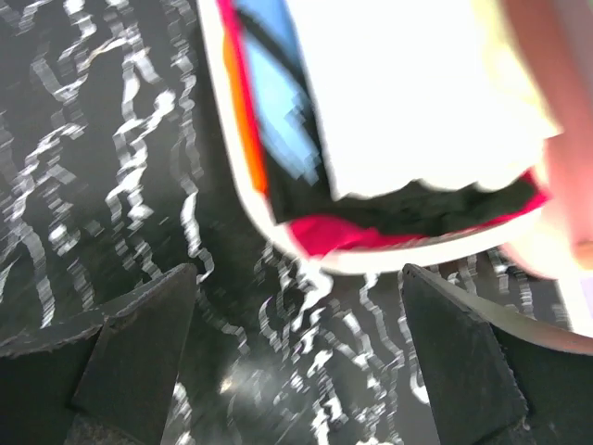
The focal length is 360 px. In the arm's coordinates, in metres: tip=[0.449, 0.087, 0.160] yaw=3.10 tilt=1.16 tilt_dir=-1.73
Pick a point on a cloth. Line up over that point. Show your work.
Cloth: pixel (424, 79)
Going straight down, the gripper lands at: (250, 299)
Offset right in the picture ≈ 0.086 m
Offset up in the picture ≈ 0.125 m
Picture right, in the arm's axes = (cos(yaw), sin(yaw)) = (cos(3.10), sin(3.10)) = (-0.999, 0.042)
Picture up, in the arm's axes = (-sin(yaw), cos(yaw)) = (-0.042, -0.999)
Move = offset right × picture right + offset up × picture up = 0.086 × (-0.999, 0.042) + 0.125 × (-0.042, -0.999) = (-0.091, -0.121) m
Goal = tip + move = (0.449, 0.087) + (-0.091, -0.121) = (0.358, -0.034) m
Length of the move = √((-0.091)² + (-0.121)²) = 0.151 m
Lined up before the move (within 0.02 m)? 0.151 ≥ 0.02, so no
